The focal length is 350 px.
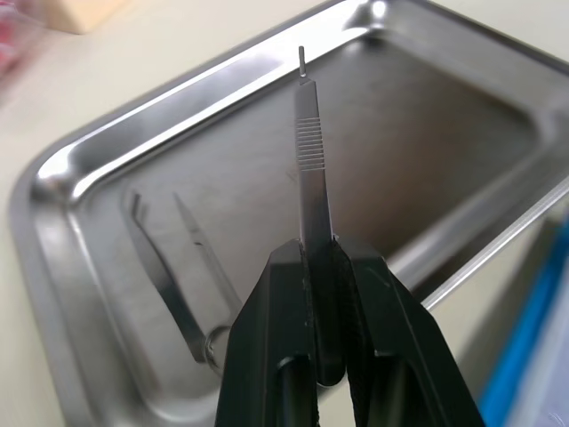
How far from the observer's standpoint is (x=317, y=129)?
119 mm

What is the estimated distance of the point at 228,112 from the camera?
259mm

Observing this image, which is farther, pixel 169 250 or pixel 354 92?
pixel 354 92

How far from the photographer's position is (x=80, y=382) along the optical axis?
14.5 cm

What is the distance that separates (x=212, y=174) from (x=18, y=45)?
0.277m

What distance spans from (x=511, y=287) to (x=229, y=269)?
0.452 ft

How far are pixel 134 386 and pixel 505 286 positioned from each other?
0.574 ft

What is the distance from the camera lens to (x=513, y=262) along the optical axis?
6.48 inches

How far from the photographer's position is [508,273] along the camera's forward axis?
162mm

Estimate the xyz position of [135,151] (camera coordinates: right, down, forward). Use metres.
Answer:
(-0.103, -0.041, 0.238)

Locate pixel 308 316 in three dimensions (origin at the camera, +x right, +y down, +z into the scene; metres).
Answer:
(0.004, 0.019, 0.063)

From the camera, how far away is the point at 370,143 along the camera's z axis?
0.736 feet

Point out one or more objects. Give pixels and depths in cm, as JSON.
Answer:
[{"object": "slim ribbed metal handle", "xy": [309, 151], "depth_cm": 11.3}]

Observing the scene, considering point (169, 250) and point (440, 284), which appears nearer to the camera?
point (440, 284)

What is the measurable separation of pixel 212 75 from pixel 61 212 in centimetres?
13.4

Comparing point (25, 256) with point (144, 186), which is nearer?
point (25, 256)

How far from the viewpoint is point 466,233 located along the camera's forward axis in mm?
174

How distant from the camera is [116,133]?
0.231 meters
